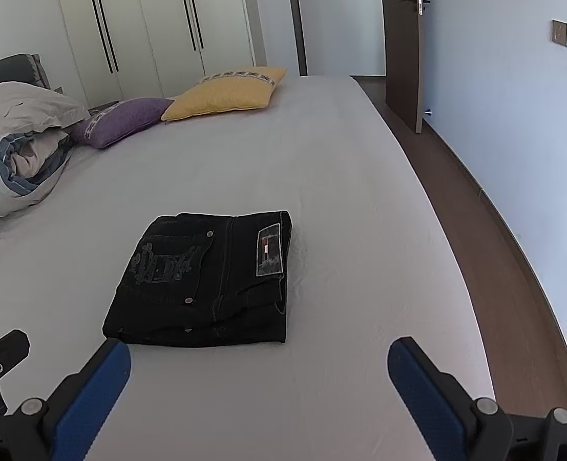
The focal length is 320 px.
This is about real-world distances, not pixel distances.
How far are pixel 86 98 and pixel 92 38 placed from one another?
1.965 ft

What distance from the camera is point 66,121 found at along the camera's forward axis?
1.028 m

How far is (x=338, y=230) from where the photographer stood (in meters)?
0.516

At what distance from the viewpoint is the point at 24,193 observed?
698 mm

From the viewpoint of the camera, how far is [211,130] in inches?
38.45

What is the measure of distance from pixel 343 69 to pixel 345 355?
3.561 metres

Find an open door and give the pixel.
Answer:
(402, 11)

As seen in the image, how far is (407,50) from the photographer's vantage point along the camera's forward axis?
2160 mm

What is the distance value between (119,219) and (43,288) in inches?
9.10

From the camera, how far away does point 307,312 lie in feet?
1.302

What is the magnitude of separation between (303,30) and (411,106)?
1.450 m

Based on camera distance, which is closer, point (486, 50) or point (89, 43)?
point (486, 50)

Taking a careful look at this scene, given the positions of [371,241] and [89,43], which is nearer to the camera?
[371,241]

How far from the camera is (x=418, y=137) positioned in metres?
2.349

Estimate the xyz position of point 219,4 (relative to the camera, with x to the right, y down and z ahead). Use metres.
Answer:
(-0.447, -1.774, 1.947)

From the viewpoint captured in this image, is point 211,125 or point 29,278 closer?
point 29,278

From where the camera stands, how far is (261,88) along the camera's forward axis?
43.59 inches

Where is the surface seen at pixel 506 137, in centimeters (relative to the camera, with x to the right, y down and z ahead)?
(115.7, -48.8, 126.2)
